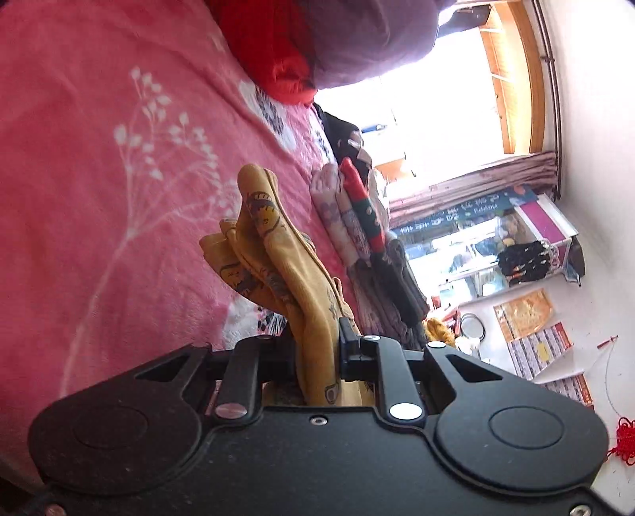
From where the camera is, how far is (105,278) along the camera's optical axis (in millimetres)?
157

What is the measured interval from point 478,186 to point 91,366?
2.73 metres

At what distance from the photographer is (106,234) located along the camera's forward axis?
0.540 ft

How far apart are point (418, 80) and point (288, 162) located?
3132mm

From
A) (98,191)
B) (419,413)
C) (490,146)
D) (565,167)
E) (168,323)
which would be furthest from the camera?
(490,146)

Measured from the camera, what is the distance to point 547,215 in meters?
1.88

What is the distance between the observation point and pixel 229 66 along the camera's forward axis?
15.92 inches

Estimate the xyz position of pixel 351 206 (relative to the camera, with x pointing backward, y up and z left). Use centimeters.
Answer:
(-63.5, 10.9, -7.1)

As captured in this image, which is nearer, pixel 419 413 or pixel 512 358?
pixel 419 413

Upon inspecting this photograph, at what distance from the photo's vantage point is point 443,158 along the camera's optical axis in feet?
10.75

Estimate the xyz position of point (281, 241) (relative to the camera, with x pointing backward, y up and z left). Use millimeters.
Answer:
(-114, 6, 14)

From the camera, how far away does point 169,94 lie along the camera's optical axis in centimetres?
25.1

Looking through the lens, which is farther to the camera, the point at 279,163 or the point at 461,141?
the point at 461,141

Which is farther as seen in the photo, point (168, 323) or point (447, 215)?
point (447, 215)

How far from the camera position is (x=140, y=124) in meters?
0.21

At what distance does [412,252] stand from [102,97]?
235.2 cm

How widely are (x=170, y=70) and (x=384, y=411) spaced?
0.36 metres

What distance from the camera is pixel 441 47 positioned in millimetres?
2457

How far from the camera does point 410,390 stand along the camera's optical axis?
6.7 cm

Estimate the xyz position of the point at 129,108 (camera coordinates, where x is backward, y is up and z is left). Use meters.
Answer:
(-0.197, 0.130, 0.167)

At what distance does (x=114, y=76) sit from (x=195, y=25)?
0.751ft

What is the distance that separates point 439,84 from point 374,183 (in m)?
2.47

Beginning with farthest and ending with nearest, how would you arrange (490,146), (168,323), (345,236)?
(490,146), (345,236), (168,323)
